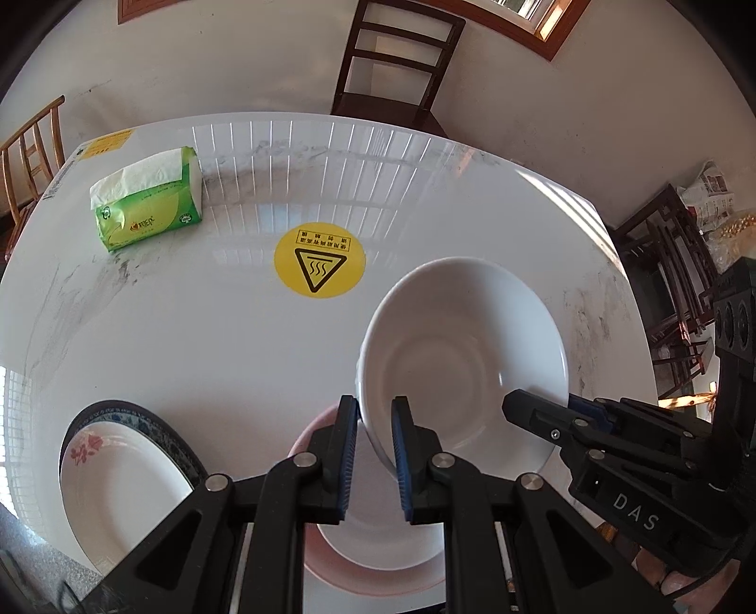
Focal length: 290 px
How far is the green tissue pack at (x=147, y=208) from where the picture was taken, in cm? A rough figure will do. 22 cm
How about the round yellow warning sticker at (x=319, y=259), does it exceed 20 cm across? nope
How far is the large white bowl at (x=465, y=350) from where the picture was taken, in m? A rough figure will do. 0.17 m
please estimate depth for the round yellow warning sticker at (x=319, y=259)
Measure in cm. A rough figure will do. 30 cm
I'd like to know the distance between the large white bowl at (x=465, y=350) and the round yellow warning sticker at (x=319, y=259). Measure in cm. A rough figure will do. 19 cm
